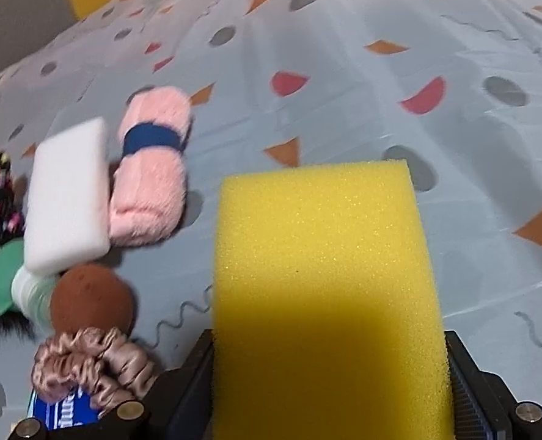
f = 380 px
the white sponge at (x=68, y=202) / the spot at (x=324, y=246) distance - 16.1 centimeters
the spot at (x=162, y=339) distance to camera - 18.4 centimeters
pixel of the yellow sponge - (x=325, y=317)
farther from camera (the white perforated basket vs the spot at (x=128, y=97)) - Can't see any white perforated basket
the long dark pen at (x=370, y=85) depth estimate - Not in this picture
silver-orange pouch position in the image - No silver-orange pouch in this image
